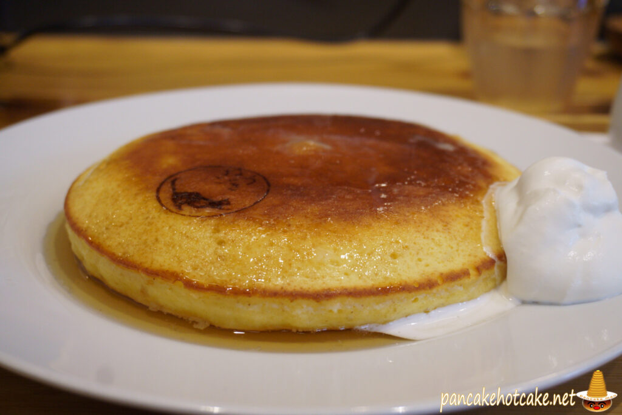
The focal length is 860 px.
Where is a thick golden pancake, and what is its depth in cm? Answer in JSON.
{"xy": [291, 221], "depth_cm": 29.6}
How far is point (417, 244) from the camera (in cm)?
29.5
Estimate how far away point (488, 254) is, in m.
0.299
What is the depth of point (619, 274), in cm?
28.2
